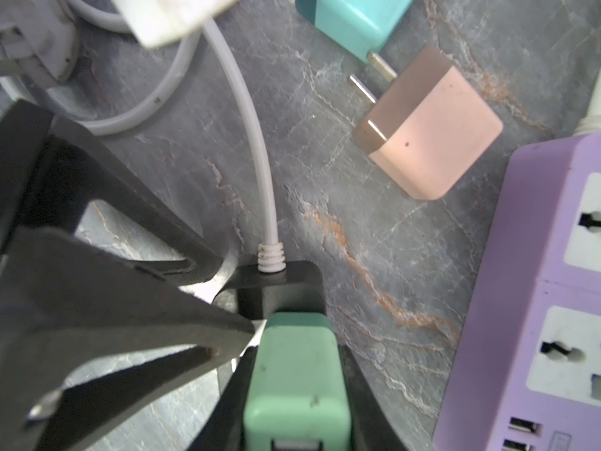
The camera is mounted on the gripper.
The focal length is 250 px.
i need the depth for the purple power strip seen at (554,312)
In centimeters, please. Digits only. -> 10.3
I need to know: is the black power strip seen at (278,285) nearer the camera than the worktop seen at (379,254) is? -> Yes.
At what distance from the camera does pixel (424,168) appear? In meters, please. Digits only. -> 0.103
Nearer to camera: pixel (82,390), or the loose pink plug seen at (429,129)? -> pixel (82,390)
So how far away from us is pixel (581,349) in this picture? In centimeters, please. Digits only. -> 10.5
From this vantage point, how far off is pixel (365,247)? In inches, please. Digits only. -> 5.3
